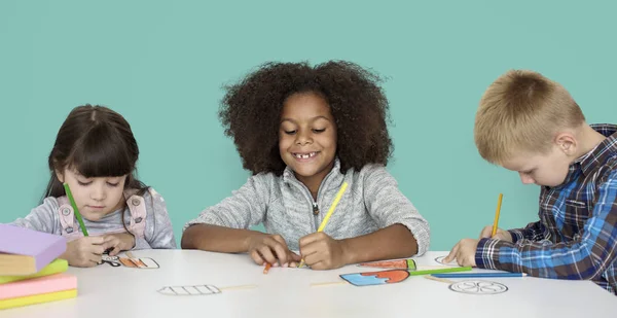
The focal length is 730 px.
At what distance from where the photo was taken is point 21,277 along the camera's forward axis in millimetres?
973

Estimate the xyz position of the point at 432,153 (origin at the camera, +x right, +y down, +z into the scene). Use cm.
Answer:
(36, -1, 212)

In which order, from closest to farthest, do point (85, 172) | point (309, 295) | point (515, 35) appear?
1. point (309, 295)
2. point (85, 172)
3. point (515, 35)

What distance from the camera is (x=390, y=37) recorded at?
2129 mm

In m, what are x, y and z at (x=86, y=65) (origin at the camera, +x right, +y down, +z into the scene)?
(-0.65, -0.27, 2.15)

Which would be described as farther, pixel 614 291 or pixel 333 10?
pixel 333 10

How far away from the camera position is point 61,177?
1.55 meters

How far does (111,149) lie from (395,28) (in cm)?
98

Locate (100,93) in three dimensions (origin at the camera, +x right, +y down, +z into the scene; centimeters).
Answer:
(-61, -19, 215)

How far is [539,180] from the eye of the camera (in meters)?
1.27

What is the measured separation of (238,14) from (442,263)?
1160 mm

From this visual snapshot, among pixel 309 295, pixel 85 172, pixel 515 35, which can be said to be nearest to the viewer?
pixel 309 295

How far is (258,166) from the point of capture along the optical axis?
1729 mm

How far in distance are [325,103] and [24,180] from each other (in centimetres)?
105

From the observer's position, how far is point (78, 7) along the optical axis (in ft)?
7.00

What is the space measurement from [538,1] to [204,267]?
4.37 feet

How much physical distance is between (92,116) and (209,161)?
0.65 m

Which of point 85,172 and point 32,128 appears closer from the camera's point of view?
point 85,172

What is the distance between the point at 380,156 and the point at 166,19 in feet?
2.72

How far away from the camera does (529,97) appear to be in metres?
1.25

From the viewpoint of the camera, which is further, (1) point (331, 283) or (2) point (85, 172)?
(2) point (85, 172)

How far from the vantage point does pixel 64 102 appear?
84.9 inches

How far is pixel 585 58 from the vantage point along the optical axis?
6.79ft
